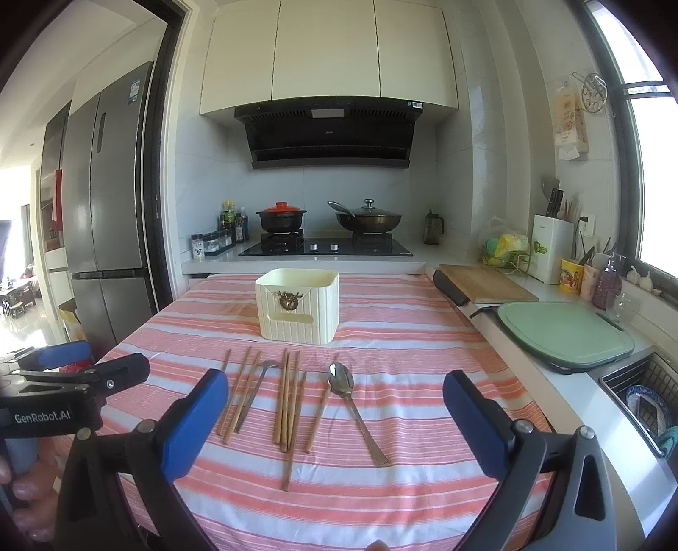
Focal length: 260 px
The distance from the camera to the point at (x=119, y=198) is 83.8 cm.
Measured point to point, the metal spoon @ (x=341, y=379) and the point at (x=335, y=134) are 123.1 cm apart.
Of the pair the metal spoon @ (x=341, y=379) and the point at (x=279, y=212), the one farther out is the point at (x=279, y=212).
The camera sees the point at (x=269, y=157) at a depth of 128.2 cm.
